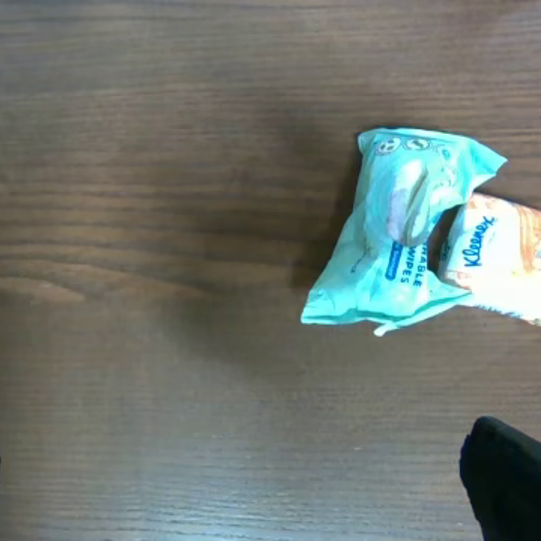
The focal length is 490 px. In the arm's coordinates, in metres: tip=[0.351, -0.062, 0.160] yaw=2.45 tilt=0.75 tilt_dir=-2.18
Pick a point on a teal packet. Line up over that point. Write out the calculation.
Teal packet: pixel (424, 170)
Going straight down, the gripper lands at: (245, 428)
Gap right in the picture ≈ 0.089 m
Gap up in the picture ≈ 0.123 m
Picture right, in the arm's axes = (cos(yaw), sin(yaw)) = (cos(2.45), sin(2.45)) = (-0.770, 0.638)
Picture up, in the arm's axes = (-sin(yaw), cos(yaw)) = (-0.638, -0.770)
Move = gap right · picture right + gap up · picture up = 0.089 · (-0.770, 0.638) + 0.123 · (-0.638, -0.770) = (-0.147, -0.038) m
New position = tip + move = (0.351, -0.062) + (-0.147, -0.038) = (0.204, -0.100) m
Length of the move = √((-0.147)² + (-0.038)²) = 0.152 m
Lined up before moving (within 0.02 m)? 0.152 ≥ 0.02, so no
